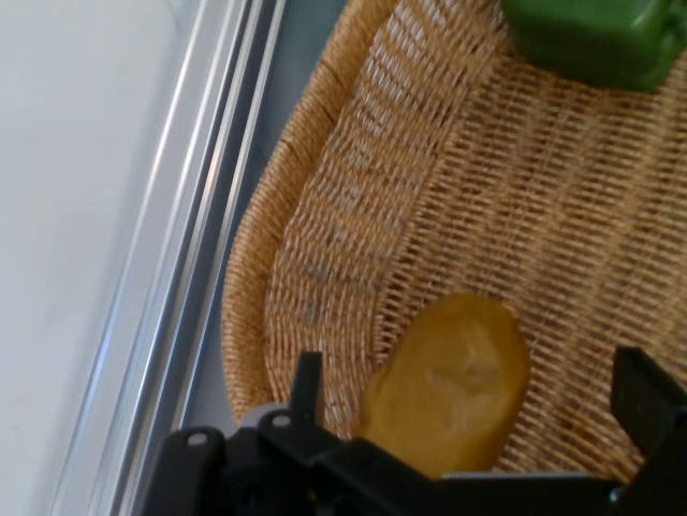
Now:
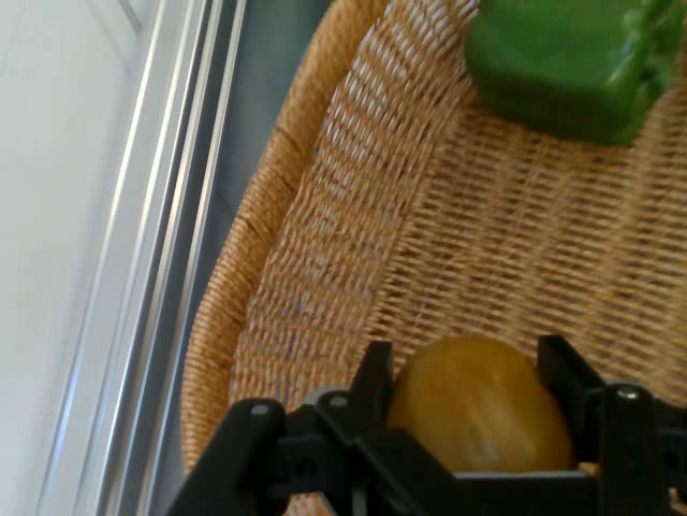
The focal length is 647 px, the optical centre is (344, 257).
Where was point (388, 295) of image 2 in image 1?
[417, 226]
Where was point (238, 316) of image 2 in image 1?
[277, 233]
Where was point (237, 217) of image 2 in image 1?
[280, 141]
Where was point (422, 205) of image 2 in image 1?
[454, 145]
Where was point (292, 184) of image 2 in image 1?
[332, 115]
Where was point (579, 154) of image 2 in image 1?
[606, 99]
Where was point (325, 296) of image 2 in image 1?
[358, 225]
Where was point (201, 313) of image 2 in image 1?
[242, 225]
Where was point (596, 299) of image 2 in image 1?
[616, 232]
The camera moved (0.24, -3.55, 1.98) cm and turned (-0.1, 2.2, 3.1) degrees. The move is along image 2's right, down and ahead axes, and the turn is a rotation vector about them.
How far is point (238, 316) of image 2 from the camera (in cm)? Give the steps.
In image 1: (277, 233)
Lens distortion: small
With the camera's turn undone = (277, 233) rotated by (0.1, -2.2, -3.1) degrees = (251, 236)
Parallax in y = 236 - 316 = -80 px
Pixels from centre = 236 - 257 = -21 px
Depth = (focal length * move down - pixels from centre * move ahead) / parallax = (647 * (-3.55) - (-21) * 1.98) / (-80) = (-2296.85 - (-41.58)) / (-80) = -2255.27 / (-80) = 28.2 cm
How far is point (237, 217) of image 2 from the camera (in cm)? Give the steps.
In image 1: (280, 141)
Lens distortion: small
With the camera's turn undone = (280, 141) rotated by (0.1, -2.2, -3.1) degrees = (249, 144)
Parallax in y = 144 - 217 = -73 px
Pixels from centre = 144 - 257 = -113 px
Depth = (focal length * move down - pixels from centre * move ahead) / parallax = (647 * (-3.55) - (-113) * 1.98) / (-73) = (-2296.85 - (-223.74)) / (-73) = -2073.11 / (-73) = 28.4 cm
